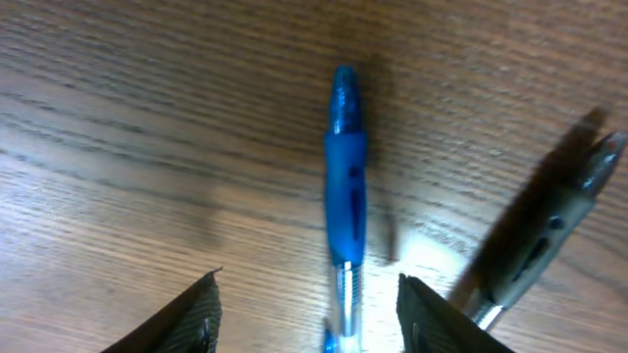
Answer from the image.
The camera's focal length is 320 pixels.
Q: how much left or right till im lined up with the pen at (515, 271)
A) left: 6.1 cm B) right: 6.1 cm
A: B
